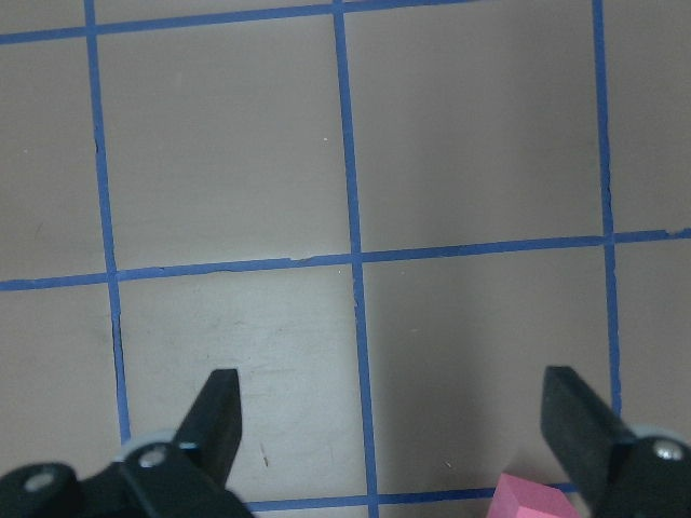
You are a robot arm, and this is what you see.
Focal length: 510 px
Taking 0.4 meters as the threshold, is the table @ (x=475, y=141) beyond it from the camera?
Yes.
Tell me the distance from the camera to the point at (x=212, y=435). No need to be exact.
Around 0.12 meters.
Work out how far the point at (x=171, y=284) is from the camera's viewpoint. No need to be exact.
Around 0.49 meters.
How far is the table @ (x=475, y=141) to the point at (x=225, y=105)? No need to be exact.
Around 0.24 meters.
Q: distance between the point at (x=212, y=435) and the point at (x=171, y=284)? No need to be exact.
Around 0.40 meters.
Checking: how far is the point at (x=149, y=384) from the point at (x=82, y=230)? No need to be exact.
Around 0.16 meters.
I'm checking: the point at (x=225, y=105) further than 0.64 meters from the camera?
No.
